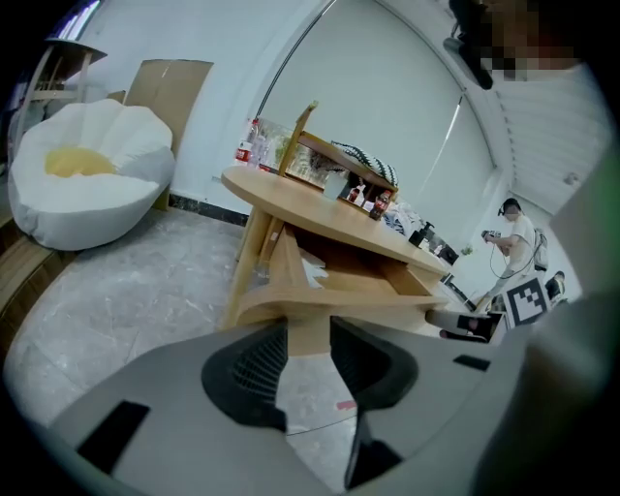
I'd like to know which is nearer the camera: the spot at pixel (420, 287) or the spot at pixel (194, 150).

spot at pixel (420, 287)

I'd like to know which is nearer the camera: the spot at pixel (190, 134) or the spot at pixel (209, 325).

spot at pixel (209, 325)

I'd like to know which is nearer the camera: the spot at pixel (233, 205) or the spot at pixel (208, 153).

spot at pixel (208, 153)

What distance separates the spot at pixel (420, 287) from the spot at pixel (211, 230) in meters?

1.058

depth of the spot at pixel (211, 230)
Use meters.

0.831

Using depth, how far is the spot at pixel (194, 150) from the spot at pixel (190, 134) in meters?

0.111

